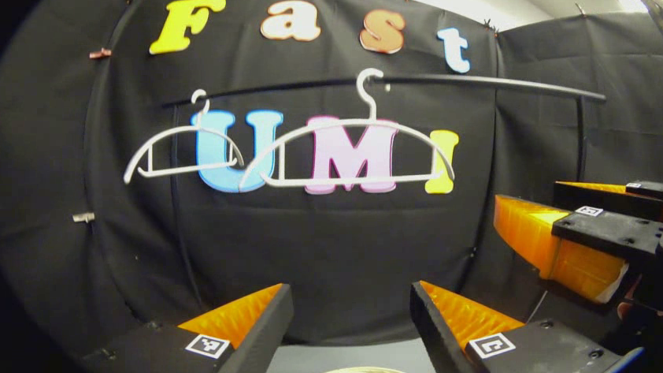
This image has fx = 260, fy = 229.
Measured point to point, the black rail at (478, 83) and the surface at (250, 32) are 83.7cm apart.
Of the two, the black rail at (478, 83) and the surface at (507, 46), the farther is the surface at (507, 46).
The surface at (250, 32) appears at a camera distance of 73.6cm.
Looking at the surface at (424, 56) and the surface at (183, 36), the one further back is the surface at (424, 56).
